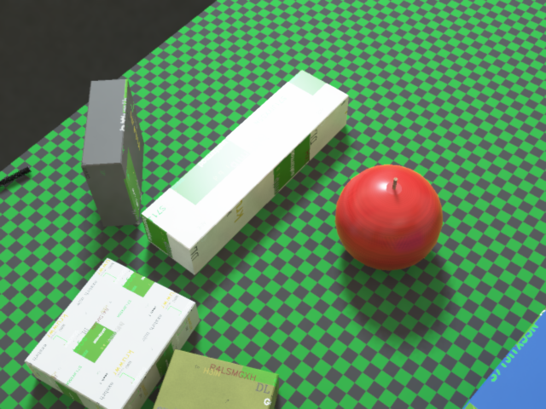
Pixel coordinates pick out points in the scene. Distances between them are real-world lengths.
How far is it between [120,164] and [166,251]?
0.078 meters

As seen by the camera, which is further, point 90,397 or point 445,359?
point 445,359

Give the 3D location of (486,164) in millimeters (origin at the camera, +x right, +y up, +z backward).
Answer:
(173, 32, -588)

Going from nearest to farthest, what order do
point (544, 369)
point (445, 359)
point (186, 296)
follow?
point (544, 369), point (445, 359), point (186, 296)

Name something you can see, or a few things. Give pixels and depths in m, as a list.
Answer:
- box (114, 339): 0.474 m

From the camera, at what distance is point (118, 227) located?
559 mm

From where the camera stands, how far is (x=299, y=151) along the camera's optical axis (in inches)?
22.27

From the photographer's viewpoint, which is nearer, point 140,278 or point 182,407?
point 182,407

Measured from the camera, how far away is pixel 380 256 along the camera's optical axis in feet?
1.612

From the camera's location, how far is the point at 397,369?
488 mm

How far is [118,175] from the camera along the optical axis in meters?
0.509

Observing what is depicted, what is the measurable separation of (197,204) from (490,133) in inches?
10.11

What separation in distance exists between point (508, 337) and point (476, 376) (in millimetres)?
38

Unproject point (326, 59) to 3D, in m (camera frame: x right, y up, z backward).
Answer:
(0.049, 0.133, -0.663)

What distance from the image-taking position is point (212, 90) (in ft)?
2.108

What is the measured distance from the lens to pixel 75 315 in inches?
19.07

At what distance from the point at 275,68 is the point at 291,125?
10.9cm

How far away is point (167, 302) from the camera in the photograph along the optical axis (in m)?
0.489
